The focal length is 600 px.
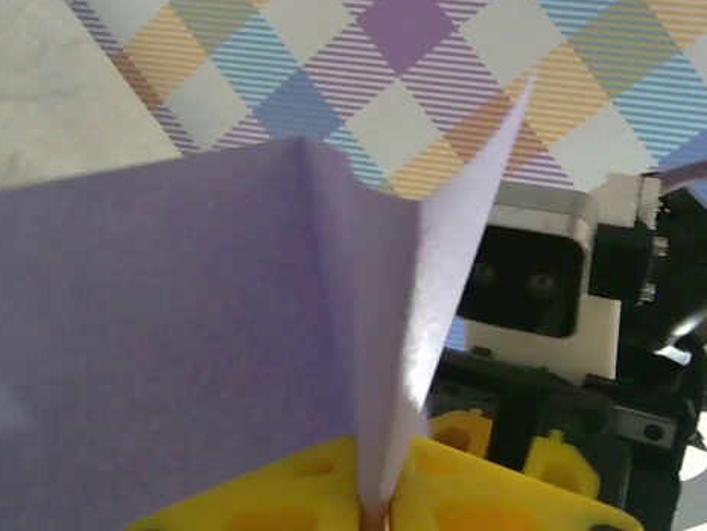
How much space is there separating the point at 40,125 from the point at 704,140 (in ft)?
2.251

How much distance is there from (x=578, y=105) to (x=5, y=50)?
1.956 ft

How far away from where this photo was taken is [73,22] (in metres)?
0.687

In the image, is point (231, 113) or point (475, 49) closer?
point (475, 49)

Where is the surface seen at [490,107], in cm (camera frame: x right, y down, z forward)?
(16.2, -18.8, 69.6)

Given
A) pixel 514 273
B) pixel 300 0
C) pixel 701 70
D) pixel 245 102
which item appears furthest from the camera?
pixel 245 102

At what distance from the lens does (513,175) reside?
709 millimetres

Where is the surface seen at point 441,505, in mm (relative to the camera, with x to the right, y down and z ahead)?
(10, 28, 70)

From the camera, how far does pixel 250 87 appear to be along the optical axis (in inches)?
29.81

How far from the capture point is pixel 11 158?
0.476 meters

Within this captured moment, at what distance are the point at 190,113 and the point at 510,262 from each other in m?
0.691

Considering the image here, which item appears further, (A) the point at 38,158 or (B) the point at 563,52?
(B) the point at 563,52

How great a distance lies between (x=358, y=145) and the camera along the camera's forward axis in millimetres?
742

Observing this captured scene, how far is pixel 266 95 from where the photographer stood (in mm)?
754

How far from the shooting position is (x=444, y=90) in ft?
2.307

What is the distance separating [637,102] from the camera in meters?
0.658

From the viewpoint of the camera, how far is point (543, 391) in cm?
19.0

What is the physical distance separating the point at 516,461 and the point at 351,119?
0.598 m

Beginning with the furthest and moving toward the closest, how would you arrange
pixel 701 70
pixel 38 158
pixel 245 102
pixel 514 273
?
pixel 245 102 → pixel 701 70 → pixel 38 158 → pixel 514 273

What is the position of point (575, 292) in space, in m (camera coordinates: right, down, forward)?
(0.065, 0.008, 0.173)

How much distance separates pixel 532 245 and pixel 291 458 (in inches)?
4.32

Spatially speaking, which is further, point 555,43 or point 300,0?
point 300,0

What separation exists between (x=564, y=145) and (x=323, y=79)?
0.993 feet
